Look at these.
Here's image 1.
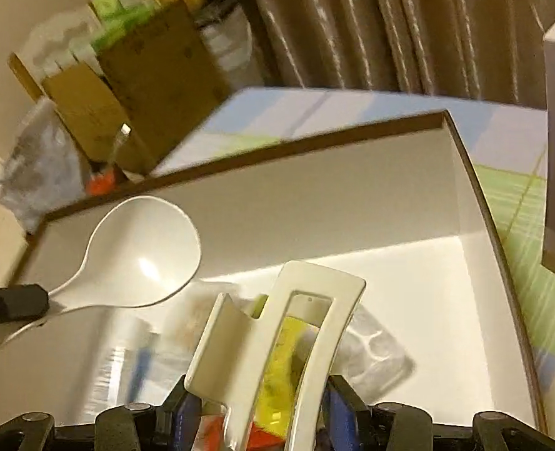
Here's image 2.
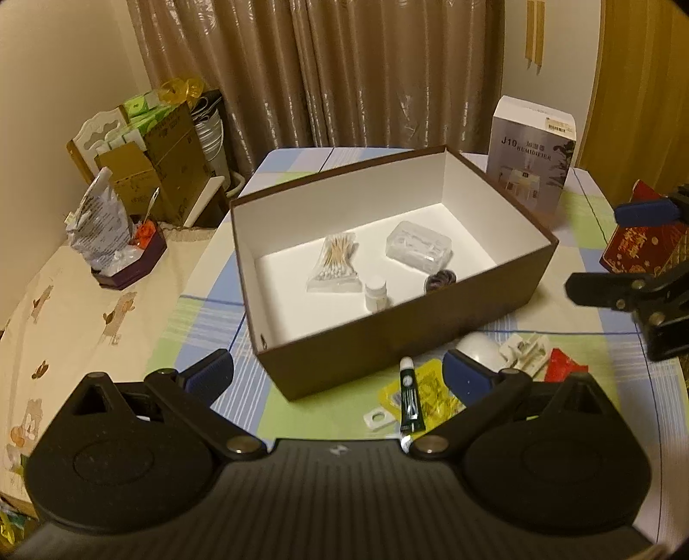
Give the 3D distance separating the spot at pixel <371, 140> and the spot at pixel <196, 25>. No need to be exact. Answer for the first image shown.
Approx. 1151 mm.
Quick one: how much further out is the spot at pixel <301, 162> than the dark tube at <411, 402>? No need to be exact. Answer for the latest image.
Approx. 395 mm.
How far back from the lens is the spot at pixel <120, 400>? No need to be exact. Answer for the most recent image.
Approx. 68 mm.
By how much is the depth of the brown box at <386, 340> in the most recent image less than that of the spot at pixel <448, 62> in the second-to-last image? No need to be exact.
1055 mm.
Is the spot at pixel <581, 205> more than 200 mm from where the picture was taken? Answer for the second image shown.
Yes.
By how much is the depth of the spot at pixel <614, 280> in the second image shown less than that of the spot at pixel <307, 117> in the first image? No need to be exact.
435 mm.
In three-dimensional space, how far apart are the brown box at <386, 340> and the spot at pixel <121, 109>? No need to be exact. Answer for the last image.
Approx. 1504 mm.
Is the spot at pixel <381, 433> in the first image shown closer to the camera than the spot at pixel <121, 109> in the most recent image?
Yes.
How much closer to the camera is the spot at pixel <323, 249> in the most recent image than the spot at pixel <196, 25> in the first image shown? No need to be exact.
823 mm.
